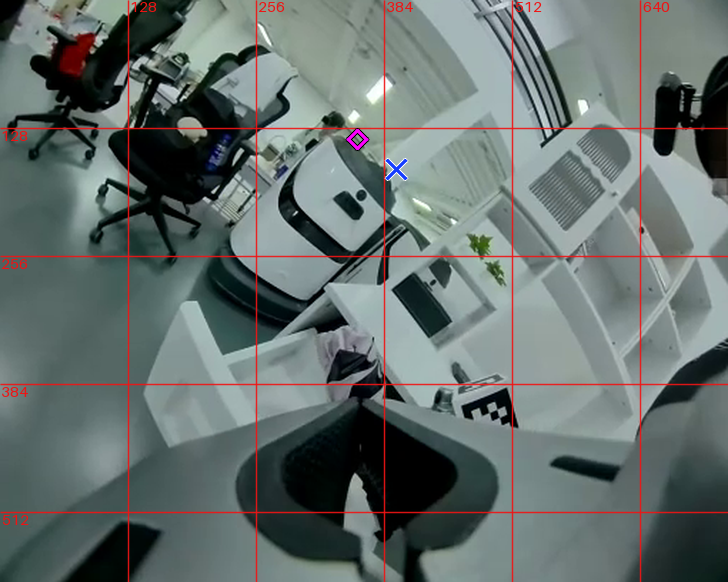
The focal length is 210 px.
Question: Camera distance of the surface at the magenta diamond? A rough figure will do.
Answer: The surface at the magenta diamond sits about 5.01 m away.

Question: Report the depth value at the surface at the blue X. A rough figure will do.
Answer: It's roughly 1.66 m from the lens.

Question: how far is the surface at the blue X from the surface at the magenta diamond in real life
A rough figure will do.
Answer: approx 4.50 m

